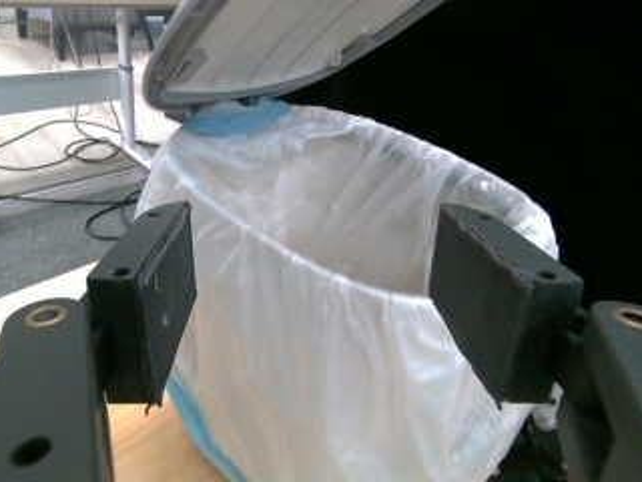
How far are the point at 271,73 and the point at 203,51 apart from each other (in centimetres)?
9.5

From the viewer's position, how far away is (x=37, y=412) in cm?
5.1

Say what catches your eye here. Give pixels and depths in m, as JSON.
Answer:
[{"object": "lid", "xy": [283, 39], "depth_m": 0.256}]

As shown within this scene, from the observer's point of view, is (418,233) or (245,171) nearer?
(245,171)

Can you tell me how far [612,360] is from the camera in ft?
0.216

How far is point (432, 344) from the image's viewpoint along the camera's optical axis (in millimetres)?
177

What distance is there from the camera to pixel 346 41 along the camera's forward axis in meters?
0.302

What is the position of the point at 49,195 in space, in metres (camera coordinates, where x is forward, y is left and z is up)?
(1.648, 1.083, 0.180)

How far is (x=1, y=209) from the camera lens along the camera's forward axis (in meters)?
1.517

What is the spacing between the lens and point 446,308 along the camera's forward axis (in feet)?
0.362

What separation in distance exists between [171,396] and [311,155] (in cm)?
19.9

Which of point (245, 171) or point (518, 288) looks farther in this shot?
point (245, 171)

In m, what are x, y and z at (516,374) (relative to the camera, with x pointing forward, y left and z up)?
(0.084, -0.036, -0.025)

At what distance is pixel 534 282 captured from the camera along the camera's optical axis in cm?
7.8

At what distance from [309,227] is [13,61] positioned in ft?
11.137

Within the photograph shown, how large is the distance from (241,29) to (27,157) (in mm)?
2094

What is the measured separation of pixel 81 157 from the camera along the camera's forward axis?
1.943 m

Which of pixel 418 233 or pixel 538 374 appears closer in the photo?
pixel 538 374
